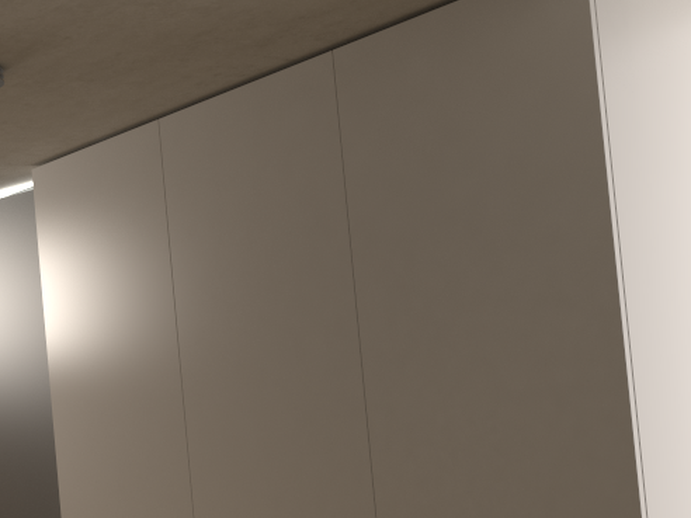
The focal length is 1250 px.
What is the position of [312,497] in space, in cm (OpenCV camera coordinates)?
(-9, 67, 346)

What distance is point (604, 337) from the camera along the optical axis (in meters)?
2.80

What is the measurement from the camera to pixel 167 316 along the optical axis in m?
3.94

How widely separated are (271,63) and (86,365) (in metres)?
1.37

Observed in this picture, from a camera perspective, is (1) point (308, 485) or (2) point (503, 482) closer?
(2) point (503, 482)

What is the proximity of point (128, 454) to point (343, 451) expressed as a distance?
3.39ft

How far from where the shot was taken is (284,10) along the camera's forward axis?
3073 millimetres

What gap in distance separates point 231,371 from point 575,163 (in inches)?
52.1

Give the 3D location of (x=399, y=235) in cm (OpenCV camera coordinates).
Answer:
(14, -6, 323)

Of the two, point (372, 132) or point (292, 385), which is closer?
point (372, 132)

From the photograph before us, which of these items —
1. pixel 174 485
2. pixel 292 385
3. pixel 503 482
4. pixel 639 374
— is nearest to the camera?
pixel 639 374

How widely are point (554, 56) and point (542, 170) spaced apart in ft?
0.83

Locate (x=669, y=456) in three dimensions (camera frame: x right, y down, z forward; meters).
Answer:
(0.72, 0.44, 2.83)

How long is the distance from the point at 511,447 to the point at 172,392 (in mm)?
1343

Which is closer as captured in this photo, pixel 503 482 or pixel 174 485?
pixel 503 482

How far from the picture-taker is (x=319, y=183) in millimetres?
3446

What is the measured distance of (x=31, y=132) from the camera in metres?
4.04

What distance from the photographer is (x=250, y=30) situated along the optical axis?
320 centimetres

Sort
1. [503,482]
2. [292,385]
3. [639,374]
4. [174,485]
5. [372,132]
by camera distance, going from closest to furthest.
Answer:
1. [639,374]
2. [503,482]
3. [372,132]
4. [292,385]
5. [174,485]

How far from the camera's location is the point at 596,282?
282 centimetres

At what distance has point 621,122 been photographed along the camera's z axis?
2.87m

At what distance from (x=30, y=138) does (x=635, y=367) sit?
2.24 m

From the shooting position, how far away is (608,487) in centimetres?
278
